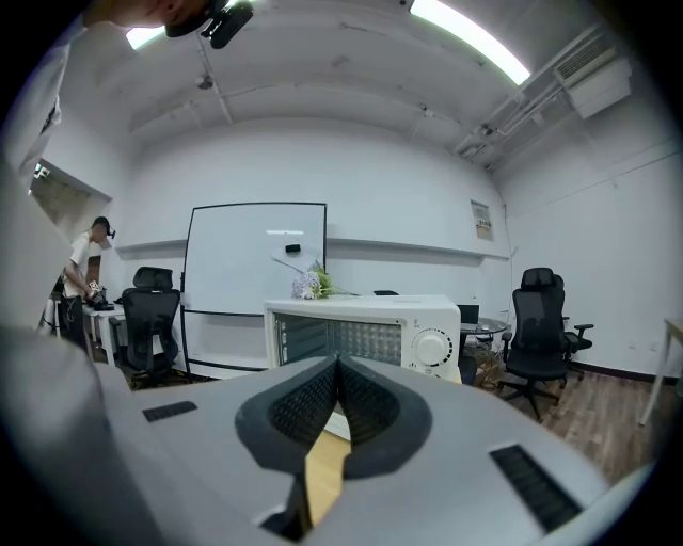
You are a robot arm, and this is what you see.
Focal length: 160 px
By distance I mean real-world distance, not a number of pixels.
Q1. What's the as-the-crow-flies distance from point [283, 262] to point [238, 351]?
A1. Roughly 0.96 meters

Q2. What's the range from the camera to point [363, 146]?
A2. Roughly 1.49 meters

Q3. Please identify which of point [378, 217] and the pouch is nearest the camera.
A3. Not in view

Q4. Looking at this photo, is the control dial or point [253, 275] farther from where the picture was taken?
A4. Point [253, 275]

